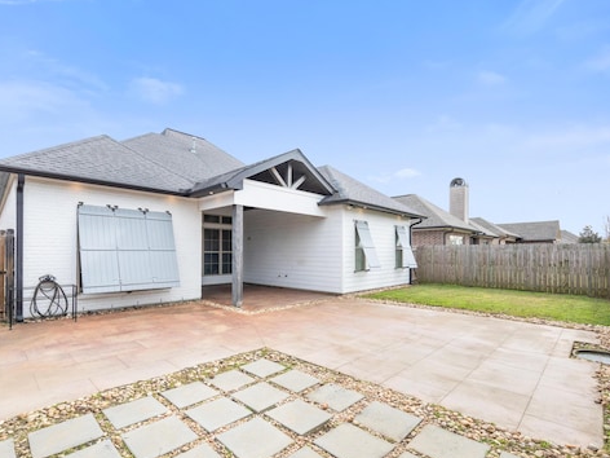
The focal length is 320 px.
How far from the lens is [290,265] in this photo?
456 inches

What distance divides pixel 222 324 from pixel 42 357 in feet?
9.63

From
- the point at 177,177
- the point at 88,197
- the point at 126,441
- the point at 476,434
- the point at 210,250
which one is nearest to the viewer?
the point at 126,441

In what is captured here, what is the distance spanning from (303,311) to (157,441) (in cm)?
561

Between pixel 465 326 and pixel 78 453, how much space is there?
21.5 feet

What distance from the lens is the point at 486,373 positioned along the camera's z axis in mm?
4111

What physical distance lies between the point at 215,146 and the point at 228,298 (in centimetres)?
995

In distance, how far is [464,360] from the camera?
457 cm

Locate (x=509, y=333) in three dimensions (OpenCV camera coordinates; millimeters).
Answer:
(3680, 1914, 6161)

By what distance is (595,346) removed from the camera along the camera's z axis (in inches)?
214

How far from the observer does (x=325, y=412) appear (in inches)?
114

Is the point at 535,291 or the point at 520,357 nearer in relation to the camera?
the point at 520,357

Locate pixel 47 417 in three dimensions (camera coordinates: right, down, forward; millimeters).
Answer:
(-2258, 1645, 2547)

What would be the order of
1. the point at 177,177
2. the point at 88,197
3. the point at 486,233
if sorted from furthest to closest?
the point at 486,233, the point at 177,177, the point at 88,197

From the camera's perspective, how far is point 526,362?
456cm

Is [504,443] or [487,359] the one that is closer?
[504,443]

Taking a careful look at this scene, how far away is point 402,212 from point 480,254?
3615 millimetres

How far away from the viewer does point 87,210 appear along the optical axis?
22.3ft

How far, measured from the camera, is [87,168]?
691cm

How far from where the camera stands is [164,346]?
469 centimetres

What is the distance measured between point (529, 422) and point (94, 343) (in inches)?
218

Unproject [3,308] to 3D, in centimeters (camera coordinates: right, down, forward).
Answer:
(-610, 161, 590)

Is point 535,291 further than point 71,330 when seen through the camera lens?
Yes
